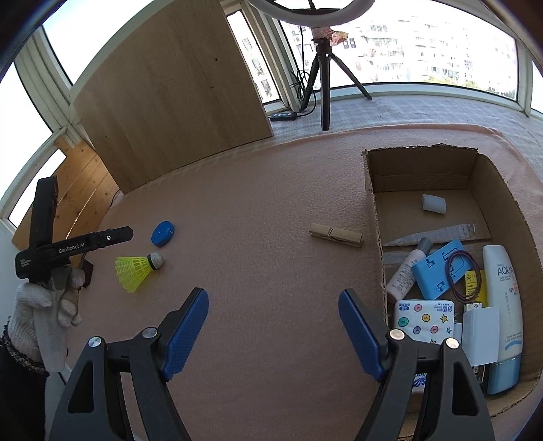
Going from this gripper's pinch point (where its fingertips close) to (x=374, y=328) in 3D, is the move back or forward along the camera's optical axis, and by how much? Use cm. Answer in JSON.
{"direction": "back", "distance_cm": 5.6}

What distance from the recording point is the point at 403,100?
13.96 inches

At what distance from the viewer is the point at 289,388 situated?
15.2 centimetres

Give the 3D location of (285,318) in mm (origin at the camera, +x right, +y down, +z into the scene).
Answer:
(13, 81, 194)

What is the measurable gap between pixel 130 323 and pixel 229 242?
0.219 m

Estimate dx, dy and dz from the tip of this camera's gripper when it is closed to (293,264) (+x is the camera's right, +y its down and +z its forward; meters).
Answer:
(0.021, -0.006, 0.097)

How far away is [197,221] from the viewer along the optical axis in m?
0.331

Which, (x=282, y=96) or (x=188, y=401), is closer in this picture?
(x=188, y=401)

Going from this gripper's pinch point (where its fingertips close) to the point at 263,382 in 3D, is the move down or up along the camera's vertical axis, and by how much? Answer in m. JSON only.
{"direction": "down", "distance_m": 0.102}

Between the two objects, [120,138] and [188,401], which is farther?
[120,138]

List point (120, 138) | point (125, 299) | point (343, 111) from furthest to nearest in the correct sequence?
1. point (120, 138)
2. point (343, 111)
3. point (125, 299)

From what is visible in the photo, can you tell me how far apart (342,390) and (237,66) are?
505 mm

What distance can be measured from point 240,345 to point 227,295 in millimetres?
63

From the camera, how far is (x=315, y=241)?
232mm

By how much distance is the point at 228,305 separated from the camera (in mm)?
225

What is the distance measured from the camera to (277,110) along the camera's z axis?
47.0cm

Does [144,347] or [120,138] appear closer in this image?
[144,347]

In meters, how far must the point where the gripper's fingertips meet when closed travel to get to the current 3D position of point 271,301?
0.087

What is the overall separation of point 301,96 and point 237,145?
7.49 inches

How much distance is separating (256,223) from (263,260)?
0.193ft

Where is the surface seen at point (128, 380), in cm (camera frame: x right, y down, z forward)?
(-21.7, 21.6, 20.0)

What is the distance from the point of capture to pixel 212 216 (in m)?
0.323

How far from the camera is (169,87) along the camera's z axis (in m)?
0.335

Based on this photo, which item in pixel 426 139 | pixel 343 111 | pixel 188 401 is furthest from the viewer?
pixel 343 111

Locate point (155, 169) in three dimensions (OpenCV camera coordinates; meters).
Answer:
(-0.330, -0.187, 0.500)

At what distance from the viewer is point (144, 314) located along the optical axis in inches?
10.20

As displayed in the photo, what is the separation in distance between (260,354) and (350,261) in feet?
0.425
